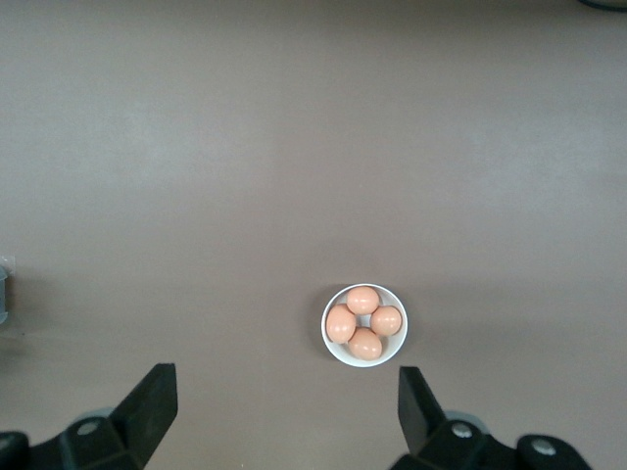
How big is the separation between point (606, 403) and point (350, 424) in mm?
400

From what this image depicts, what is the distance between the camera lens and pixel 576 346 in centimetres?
57.5

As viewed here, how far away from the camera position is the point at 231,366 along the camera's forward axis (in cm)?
57.3

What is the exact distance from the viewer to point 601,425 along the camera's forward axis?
0.59 metres

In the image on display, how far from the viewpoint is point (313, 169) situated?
54.3 centimetres

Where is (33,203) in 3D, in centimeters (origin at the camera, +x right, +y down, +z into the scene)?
(-41.0, -4.8, 54.5)

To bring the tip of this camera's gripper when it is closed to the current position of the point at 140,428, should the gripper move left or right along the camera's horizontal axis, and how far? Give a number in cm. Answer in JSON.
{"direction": "left", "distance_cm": 4.4}

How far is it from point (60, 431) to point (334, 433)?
0.42 metres

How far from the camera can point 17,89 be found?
52.7 centimetres

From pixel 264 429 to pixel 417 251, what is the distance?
36.1cm

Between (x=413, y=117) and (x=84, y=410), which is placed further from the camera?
(x=84, y=410)

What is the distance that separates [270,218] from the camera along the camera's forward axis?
1.804 ft

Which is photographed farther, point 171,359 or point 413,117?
point 171,359

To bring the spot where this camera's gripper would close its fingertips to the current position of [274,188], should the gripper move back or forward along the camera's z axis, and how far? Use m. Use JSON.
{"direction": "forward", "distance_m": 0.381}

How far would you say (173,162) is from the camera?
1.771 ft

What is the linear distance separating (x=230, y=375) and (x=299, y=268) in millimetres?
196

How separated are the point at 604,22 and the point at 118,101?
2.267 ft

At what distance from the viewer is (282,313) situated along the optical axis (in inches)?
22.24

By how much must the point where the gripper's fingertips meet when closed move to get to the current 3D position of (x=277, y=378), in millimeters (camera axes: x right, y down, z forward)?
(-47, 156, 412)

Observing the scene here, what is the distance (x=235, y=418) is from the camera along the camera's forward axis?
582 mm

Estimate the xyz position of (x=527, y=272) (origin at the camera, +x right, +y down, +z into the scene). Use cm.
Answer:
(31.6, 5.4, 56.2)

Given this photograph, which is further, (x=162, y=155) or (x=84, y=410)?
(x=84, y=410)

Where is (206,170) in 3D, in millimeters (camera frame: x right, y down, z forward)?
(-157, -94, 541)

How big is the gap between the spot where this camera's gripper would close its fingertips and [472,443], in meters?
0.08

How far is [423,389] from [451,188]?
46.5 cm
